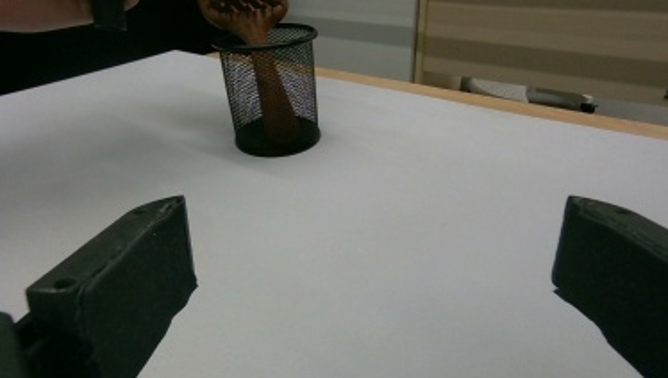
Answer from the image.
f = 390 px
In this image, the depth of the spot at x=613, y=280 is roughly 7.8 cm.
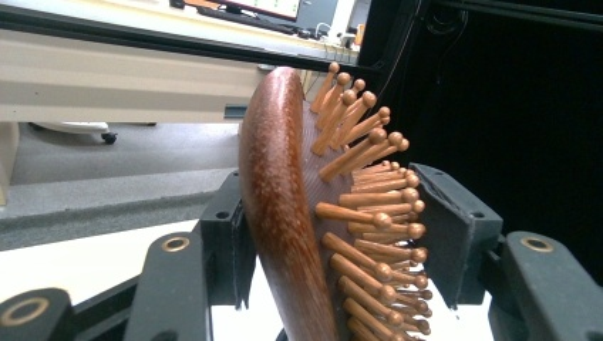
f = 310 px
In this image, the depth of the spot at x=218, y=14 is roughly 132.3 cm.
